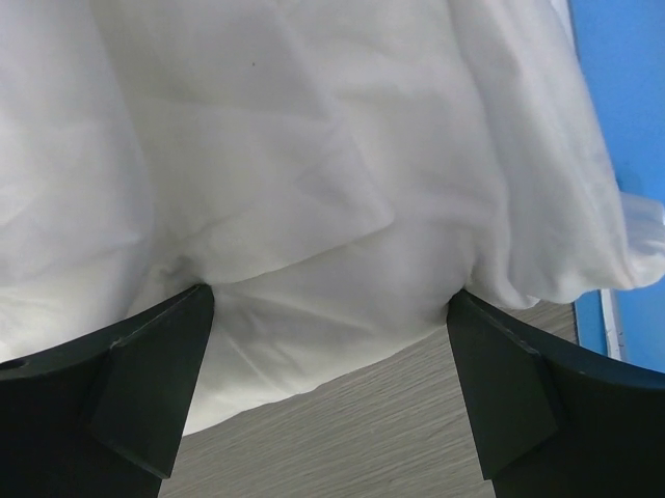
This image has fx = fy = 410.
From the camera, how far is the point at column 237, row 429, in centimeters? 20.5 centimeters
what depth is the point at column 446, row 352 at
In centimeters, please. 17.6 centimeters
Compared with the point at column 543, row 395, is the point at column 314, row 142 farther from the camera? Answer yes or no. Yes
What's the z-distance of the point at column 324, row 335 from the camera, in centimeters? 15.1 centimeters
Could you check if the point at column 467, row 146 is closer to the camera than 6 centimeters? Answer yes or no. No
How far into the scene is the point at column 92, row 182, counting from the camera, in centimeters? 13.6 centimeters
